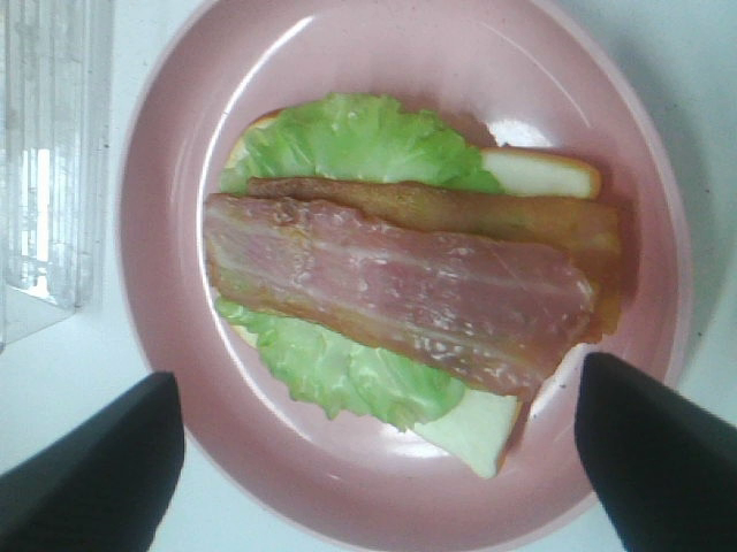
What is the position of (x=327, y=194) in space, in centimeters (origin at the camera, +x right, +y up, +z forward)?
(-1.4, 2.0, 19.2)

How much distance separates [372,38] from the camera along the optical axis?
20.4 centimetres

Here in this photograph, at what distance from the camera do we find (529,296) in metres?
0.168

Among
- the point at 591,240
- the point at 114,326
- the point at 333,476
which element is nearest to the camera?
the point at 591,240

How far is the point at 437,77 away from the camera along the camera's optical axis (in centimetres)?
19.8

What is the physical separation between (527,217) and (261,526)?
202 millimetres

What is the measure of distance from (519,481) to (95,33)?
0.260 meters

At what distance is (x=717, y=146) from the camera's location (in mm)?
173

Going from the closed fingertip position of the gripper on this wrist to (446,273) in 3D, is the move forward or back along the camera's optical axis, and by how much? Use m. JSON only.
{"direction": "forward", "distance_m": 0.056}

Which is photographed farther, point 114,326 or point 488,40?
point 114,326

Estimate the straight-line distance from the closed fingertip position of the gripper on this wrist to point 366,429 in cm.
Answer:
12.0

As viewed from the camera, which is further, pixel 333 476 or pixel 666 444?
pixel 333 476

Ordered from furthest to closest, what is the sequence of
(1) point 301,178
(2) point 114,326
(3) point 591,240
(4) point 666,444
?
(2) point 114,326, (1) point 301,178, (3) point 591,240, (4) point 666,444

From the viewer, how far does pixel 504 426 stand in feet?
0.624

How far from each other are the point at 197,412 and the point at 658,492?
0.615 feet

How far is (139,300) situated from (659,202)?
0.195 meters

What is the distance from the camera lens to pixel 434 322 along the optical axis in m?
0.181

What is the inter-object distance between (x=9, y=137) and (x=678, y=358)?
1.039 ft

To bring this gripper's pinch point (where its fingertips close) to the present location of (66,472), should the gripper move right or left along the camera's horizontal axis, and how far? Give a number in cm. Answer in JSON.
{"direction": "left", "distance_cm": 4.2}

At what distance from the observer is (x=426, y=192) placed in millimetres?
179

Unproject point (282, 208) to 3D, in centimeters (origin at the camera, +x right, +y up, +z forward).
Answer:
(-2.9, 1.5, 19.6)

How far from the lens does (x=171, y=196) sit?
24.2 centimetres

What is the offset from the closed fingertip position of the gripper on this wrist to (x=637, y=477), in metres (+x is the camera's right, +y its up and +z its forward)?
(0.045, -0.006, -0.023)

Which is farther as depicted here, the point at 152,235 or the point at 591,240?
the point at 152,235

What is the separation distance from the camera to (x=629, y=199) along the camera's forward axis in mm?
171

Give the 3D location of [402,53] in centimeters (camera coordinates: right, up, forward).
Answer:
(1.2, 7.0, 20.1)

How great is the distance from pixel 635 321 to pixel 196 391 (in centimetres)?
16.9
